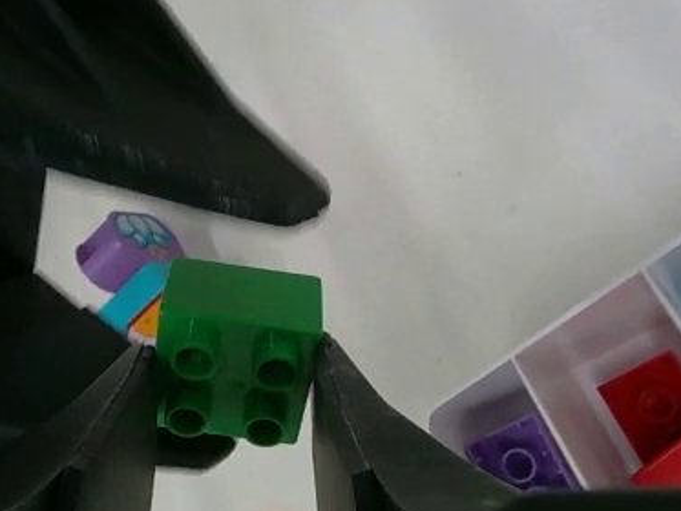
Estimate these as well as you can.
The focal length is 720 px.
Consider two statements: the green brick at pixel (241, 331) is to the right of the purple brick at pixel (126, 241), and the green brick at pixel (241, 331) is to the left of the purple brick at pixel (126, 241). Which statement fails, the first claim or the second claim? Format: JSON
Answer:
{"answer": "the second claim"}
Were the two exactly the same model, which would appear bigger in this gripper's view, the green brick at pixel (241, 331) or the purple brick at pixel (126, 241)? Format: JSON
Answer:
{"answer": "the green brick"}
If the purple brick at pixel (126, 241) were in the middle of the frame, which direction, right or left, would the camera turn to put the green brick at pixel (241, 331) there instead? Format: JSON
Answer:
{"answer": "right"}
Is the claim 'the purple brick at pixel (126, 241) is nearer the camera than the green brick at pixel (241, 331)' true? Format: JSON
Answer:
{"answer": "no"}
